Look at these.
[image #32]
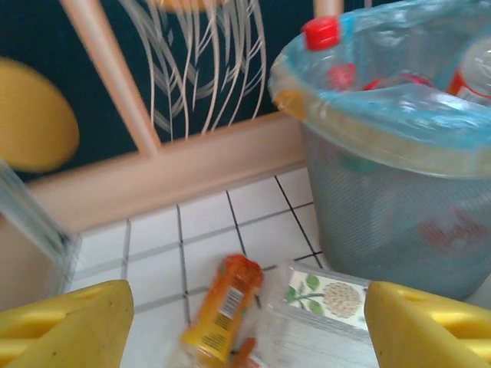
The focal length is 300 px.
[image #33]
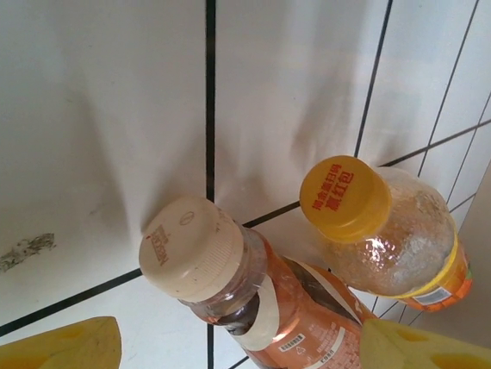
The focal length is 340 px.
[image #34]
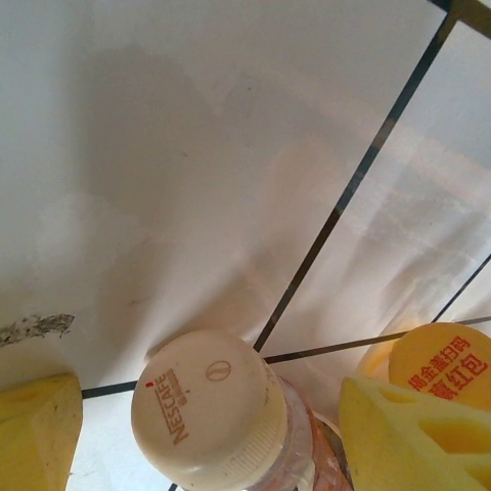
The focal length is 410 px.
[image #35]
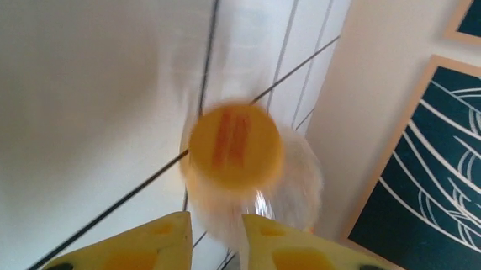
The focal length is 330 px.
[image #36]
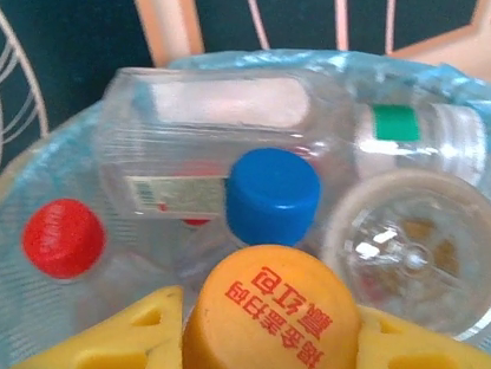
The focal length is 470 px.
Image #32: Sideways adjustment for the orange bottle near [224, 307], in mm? left 26 mm
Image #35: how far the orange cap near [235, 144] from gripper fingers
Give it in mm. approximately 45 mm
